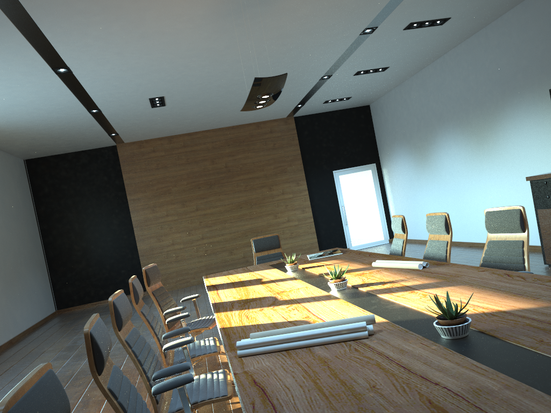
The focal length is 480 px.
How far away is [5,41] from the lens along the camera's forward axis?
500 cm

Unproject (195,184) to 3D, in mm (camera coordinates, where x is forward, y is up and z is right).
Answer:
(11739, 1093, -1968)

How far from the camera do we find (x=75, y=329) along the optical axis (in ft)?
28.3

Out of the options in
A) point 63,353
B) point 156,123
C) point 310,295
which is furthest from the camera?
point 156,123

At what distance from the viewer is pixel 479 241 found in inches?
357

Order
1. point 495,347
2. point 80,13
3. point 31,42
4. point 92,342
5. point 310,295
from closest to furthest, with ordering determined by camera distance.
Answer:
1. point 495,347
2. point 92,342
3. point 310,295
4. point 80,13
5. point 31,42

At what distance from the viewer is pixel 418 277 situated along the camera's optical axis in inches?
128

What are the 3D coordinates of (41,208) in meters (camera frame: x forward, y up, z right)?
(11.19, 0.46, -5.50)

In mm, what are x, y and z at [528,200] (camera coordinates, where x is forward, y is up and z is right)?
(7551, 447, 4011)

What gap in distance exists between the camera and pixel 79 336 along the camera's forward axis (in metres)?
7.92

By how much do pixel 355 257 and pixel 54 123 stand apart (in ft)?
20.9

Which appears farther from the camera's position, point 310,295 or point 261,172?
point 261,172

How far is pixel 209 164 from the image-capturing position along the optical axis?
38.7 ft

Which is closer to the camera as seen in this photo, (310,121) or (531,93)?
(531,93)

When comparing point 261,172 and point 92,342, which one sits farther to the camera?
point 261,172

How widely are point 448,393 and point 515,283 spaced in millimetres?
1408

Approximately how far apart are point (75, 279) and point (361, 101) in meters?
8.22

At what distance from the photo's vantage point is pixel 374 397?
1.49m

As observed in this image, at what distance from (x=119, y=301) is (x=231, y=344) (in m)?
0.83

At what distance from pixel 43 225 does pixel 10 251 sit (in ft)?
6.87

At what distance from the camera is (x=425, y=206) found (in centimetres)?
1079

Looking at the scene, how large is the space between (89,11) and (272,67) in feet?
11.6

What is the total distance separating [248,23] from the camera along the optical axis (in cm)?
576
